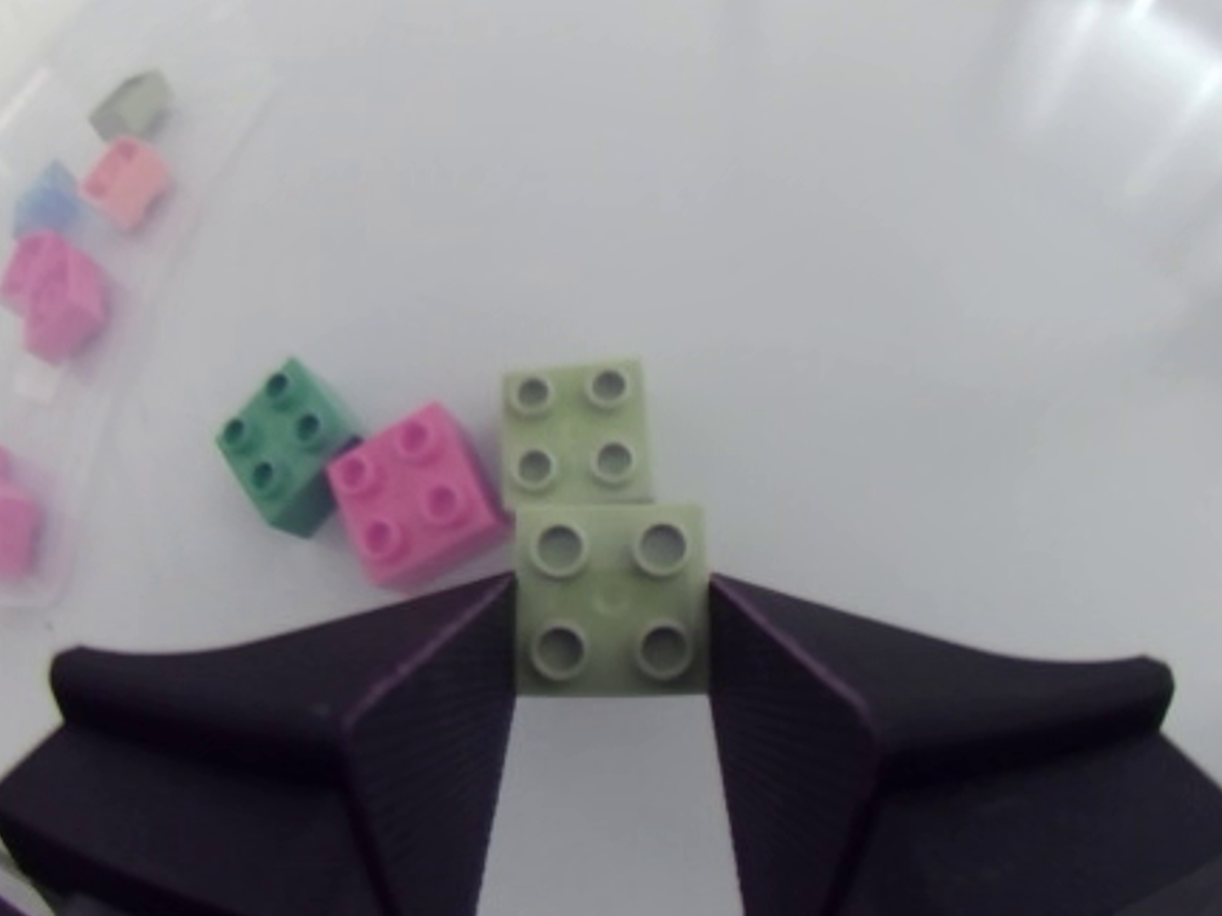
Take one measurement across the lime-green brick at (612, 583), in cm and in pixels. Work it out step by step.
Actual size ~ 3.1 cm
Opposite edges: (612, 506), (612, 693)
Size in the image = 693 - 506 = 187 px
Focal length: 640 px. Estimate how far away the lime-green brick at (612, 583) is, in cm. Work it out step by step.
Depth = focal length * actual size / size in the image = 640 * 3.1 / 187 = 10.6 cm
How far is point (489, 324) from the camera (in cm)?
16.6
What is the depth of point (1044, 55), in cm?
18.9
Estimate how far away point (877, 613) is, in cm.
13.1
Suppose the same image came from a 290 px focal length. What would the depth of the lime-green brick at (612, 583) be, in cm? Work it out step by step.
Depth = focal length * actual size / size in the image = 290 * 3.1 / 187 = 4.8 cm
